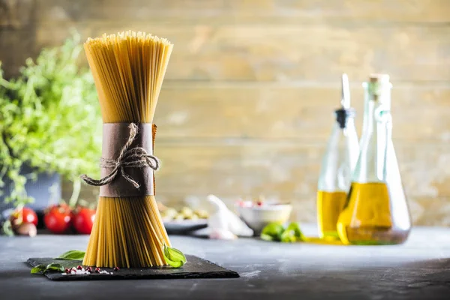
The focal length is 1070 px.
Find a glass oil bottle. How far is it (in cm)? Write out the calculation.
Pixel: (376, 178)
Endpoints: (373, 244), (379, 74)
Size in pixels = sqrt((379 - 373)^2 + (244 - 74)^2) = 170 px
True size: about 22.8 cm
Depth = focal length * true size / size in pixels = 1070 * 22.8 / 170 = 143.5 cm
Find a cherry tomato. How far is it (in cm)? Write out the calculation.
Pixel: (58, 219)
Endpoints: (53, 232), (64, 205)
Size in pixels = sqrt((64 - 53)^2 + (232 - 205)^2) = 29 px
True size: about 4.6 cm
Depth = focal length * true size / size in pixels = 1070 * 4.6 / 29 = 169.7 cm
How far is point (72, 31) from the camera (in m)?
1.95
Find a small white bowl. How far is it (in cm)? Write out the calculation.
Pixel: (264, 215)
Endpoints: (241, 217), (291, 211)
Size in pixels = sqrt((291 - 241)^2 + (217 - 211)^2) = 50 px
True size: about 7.6 cm
Depth = focal length * true size / size in pixels = 1070 * 7.6 / 50 = 162.6 cm
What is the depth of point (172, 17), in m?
1.96
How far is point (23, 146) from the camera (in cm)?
171.9
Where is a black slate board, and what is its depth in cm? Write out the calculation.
Pixel: (142, 273)
Endpoints: (27, 262), (238, 274)
Size in pixels = sqrt((238 - 27)^2 + (274 - 262)^2) = 211 px
True size: about 22.2 cm
Depth = focal length * true size / size in pixels = 1070 * 22.2 / 211 = 112.6 cm
